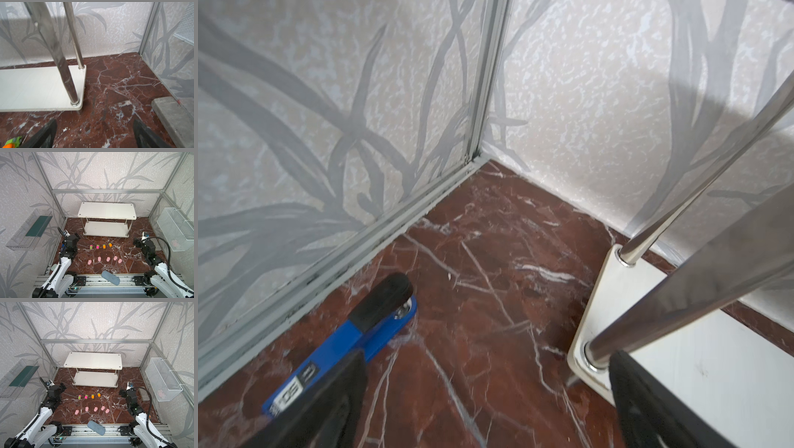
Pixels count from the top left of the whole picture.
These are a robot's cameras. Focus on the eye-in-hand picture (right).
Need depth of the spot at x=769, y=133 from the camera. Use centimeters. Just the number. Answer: 37.2
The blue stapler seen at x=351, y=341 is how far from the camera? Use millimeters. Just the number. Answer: 228
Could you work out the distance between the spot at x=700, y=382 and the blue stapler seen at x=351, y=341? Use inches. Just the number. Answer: 14.1
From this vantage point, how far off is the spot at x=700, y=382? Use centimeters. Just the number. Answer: 27.4
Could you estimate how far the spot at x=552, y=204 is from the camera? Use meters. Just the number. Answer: 0.517
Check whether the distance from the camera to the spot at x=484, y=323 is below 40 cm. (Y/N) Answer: Y
